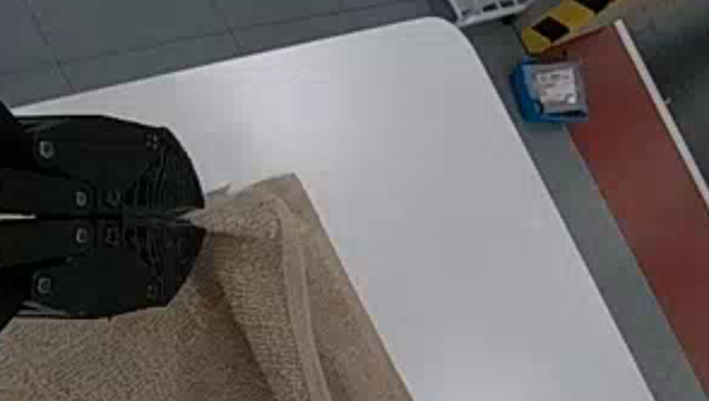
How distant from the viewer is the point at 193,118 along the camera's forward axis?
0.984ft

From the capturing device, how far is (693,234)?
7.648 ft

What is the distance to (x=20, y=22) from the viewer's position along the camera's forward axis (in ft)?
3.450

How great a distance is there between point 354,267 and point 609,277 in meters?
1.827

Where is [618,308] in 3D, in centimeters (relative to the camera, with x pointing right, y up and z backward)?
(97.3, -39.8, -185.3)

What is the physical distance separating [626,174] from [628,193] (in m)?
0.093

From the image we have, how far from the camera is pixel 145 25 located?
1.193 m

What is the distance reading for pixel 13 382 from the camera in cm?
21.6

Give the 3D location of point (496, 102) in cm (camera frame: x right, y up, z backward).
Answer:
(12.3, 8.5, -44.8)

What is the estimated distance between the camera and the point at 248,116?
0.319 meters

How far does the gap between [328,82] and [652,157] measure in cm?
241.7

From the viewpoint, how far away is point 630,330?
1854 mm

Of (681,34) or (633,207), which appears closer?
(633,207)

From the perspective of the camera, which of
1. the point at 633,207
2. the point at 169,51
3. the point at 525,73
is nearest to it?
the point at 169,51

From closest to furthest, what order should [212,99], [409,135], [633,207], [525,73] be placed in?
[212,99]
[409,135]
[525,73]
[633,207]

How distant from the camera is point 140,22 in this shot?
1.187 meters

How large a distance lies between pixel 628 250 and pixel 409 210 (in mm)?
1948

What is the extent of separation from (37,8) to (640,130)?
234.2 cm

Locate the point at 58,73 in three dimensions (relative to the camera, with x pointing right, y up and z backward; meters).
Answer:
(-0.584, 0.252, -1.059)

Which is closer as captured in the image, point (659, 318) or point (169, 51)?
point (169, 51)

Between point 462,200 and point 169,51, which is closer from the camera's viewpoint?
point 462,200

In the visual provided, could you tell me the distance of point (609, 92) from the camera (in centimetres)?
230.3

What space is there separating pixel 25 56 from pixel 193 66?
328 millimetres
